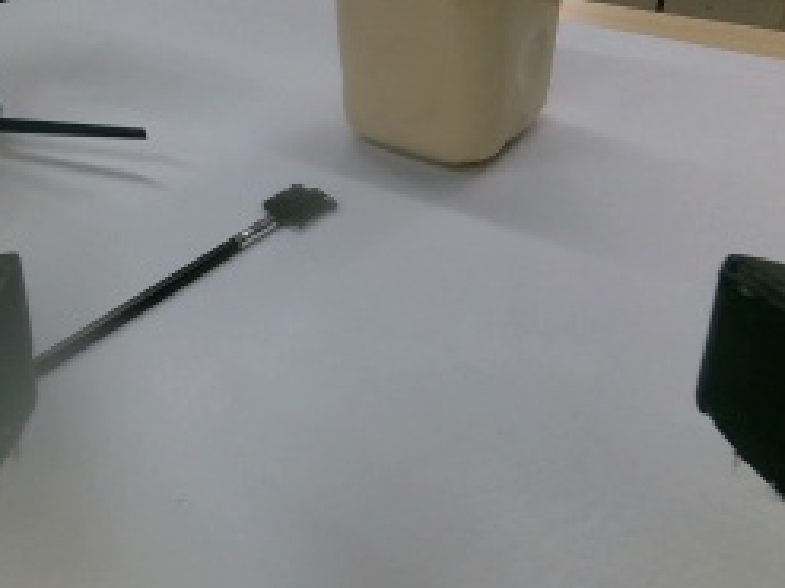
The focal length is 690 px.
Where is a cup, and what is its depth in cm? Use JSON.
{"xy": [446, 7], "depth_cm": 27.0}
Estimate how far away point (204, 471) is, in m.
0.201
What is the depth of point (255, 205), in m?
0.312
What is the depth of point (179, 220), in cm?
30.6
